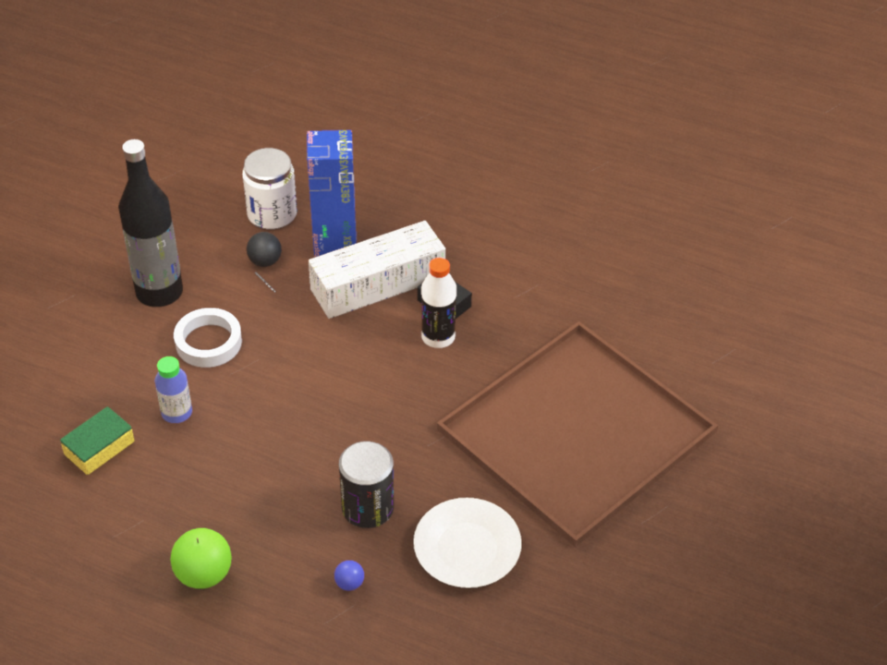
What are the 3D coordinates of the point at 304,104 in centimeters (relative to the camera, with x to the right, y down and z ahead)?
(-25.2, -41.2, 275.4)

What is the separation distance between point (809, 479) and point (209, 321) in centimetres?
94.3

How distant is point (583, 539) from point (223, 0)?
1408 mm

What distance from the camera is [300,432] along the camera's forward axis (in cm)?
224.5

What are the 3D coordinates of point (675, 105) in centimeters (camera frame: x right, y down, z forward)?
(42.2, -41.2, 276.5)

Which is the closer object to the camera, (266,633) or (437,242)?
(266,633)

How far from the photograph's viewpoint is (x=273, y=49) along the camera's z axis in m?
2.86

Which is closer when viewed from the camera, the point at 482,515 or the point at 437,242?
the point at 482,515

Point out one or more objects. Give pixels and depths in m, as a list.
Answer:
- bottle (439, 305): 2.290 m
- jar (270, 188): 2.462 m

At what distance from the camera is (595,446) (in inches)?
87.79

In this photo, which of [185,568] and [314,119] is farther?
[314,119]

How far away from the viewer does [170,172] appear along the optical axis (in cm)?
262.7

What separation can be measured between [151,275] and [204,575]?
0.55 m

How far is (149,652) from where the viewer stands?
199.4cm

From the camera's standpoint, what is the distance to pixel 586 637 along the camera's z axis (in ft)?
6.62

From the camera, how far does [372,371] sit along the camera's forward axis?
91.59 inches

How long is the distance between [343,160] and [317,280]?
19.5cm

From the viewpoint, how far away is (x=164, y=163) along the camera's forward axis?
2642 millimetres
